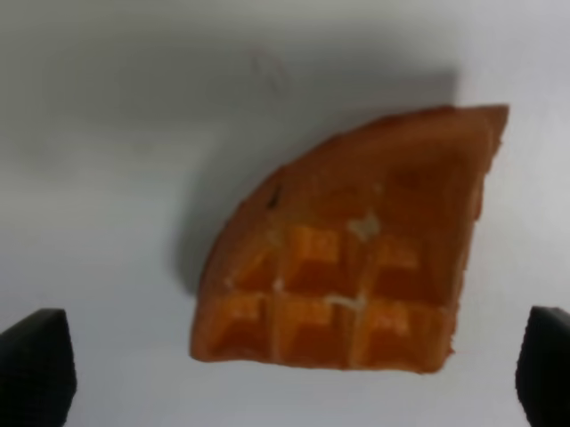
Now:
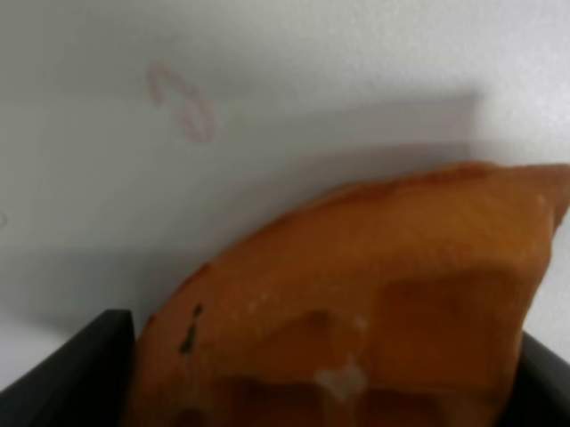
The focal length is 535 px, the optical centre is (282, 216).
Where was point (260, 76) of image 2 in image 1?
[318, 47]
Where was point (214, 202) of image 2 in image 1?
[284, 133]
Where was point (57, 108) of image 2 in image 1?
[190, 69]
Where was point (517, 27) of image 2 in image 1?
[481, 16]
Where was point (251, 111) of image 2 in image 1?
[312, 71]
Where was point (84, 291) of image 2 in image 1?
[193, 199]
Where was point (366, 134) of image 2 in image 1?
[385, 86]
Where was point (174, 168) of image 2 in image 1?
[259, 110]
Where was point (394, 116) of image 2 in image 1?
[404, 74]
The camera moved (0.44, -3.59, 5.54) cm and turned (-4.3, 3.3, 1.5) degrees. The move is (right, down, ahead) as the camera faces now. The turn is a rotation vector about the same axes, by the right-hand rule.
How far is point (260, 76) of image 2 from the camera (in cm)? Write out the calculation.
Match in image 1: (318, 47)
Lens distortion: small
Corrected for the turn = (318, 47) rotated by (4.3, -3.3, -1.5) degrees = (283, 2)
Parallax in y = 2 − 76 = -74 px
Pixels from centre = 2 − 216 = -214 px
Depth = (focal length × move down − pixels from centre × move ahead) ÷ parallax = (535 × (-3.59) − (-214) × 5.54) ÷ (-74) = (-1920.65 − (-1185.56)) ÷ (-74) = -735.09 ÷ (-74) = 9.9 cm
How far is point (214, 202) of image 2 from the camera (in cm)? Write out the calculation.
Match in image 1: (284, 133)
Lens distortion: small
Corrected for the turn = (284, 133) rotated by (4.3, -3.3, -1.5) degrees = (250, 92)
Parallax in y = 92 − 202 = -110 px
Pixels from centre = 92 − 216 = -124 px
Depth = (focal length × move down − pixels from centre × move ahead) ÷ parallax = (535 × (-3.59) − (-124) × 5.54) ÷ (-110) = (-1920.65 − (-686.96)) ÷ (-110) = -1233.69 ÷ (-110) = 11.2 cm
